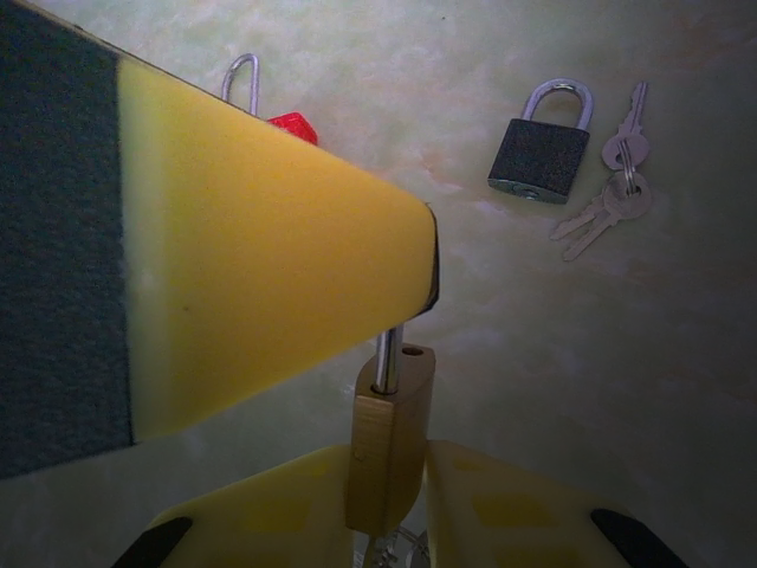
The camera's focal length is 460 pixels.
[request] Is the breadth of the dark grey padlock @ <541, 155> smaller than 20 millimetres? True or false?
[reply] false
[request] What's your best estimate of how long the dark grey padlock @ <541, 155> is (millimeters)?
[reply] ~54 millimetres
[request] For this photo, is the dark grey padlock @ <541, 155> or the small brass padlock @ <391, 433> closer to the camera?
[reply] the small brass padlock
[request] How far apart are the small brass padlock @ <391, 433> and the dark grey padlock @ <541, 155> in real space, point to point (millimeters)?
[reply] ~141 millimetres
